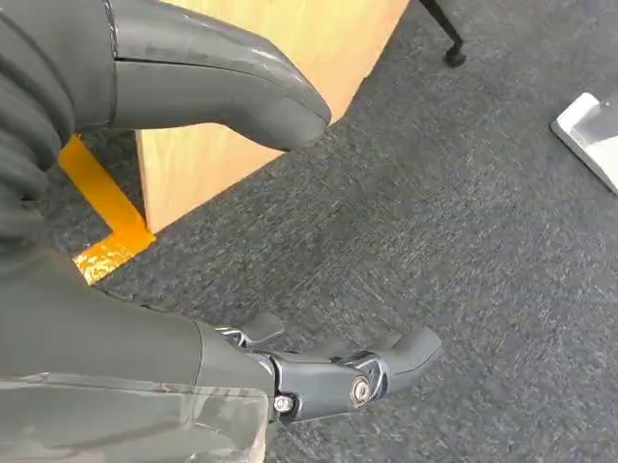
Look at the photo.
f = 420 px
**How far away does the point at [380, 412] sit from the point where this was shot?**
0.821 m

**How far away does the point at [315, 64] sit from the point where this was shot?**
0.773 m

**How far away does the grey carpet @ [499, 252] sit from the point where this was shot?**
1.089 m

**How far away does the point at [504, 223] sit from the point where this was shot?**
1.138 m

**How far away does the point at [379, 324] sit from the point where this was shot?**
0.902 m

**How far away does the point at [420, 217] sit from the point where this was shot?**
1.056 m

